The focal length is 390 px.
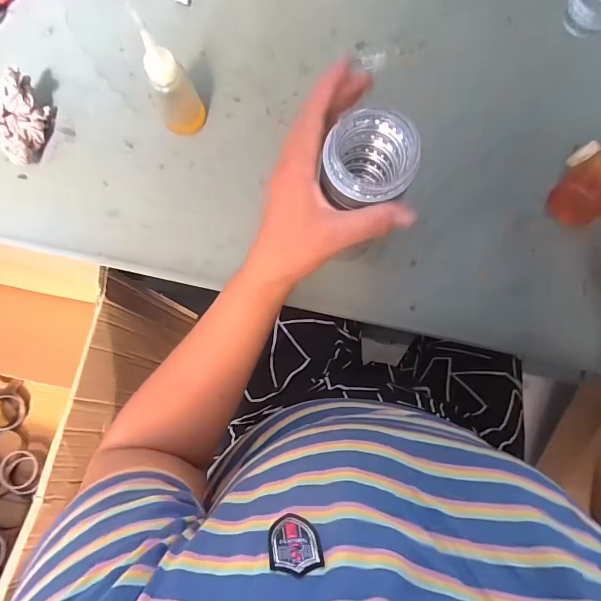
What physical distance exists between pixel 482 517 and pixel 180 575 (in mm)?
188

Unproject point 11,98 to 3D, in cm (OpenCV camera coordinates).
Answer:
(-31.3, -21.9, 43.3)

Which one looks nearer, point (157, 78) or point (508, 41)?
point (157, 78)

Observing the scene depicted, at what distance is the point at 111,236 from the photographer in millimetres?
450

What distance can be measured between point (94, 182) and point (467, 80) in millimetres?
457

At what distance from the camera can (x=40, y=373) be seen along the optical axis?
104.7 centimetres

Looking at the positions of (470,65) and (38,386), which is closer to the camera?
(470,65)

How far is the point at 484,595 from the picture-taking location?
220 millimetres

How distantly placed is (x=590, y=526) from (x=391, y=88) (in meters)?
0.464

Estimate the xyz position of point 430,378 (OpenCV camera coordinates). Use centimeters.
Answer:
(19.0, 11.5, 57.8)

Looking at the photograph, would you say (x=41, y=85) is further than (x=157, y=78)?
Yes

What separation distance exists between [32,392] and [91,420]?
0.457 meters

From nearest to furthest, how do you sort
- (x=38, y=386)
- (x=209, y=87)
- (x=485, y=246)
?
(x=485, y=246), (x=209, y=87), (x=38, y=386)

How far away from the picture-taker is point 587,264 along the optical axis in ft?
1.455

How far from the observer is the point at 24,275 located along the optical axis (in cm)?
98.7

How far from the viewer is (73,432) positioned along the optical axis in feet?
1.591

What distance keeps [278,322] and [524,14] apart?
0.465 metres

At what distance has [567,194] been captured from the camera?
1.416 ft

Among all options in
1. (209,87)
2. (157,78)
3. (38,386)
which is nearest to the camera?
(157,78)

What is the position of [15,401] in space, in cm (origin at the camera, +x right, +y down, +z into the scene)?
(-60.6, 21.6, 82.0)

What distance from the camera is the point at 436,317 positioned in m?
0.442

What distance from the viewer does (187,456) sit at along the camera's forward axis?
351 millimetres

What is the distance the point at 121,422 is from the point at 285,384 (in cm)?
19.7
